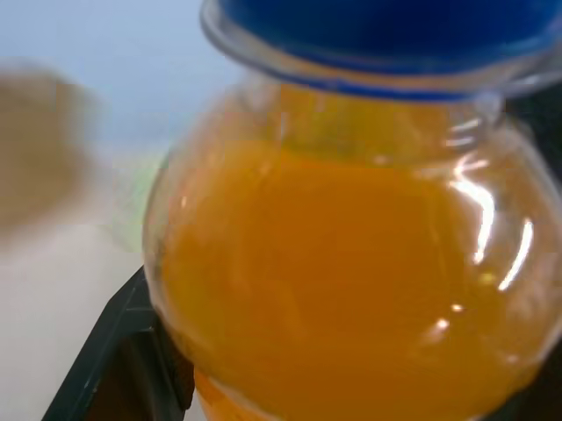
> 10 centimetres — is the point at (169, 354) closer than that to the camera? (Y/N)
Y.
> Check whether the distance from the camera to the point at (136, 331) exceeds 10 centimetres. (Y/N)
N.
> Distance of the point at (169, 354) relative to the point at (136, 331)?
0.9 centimetres.
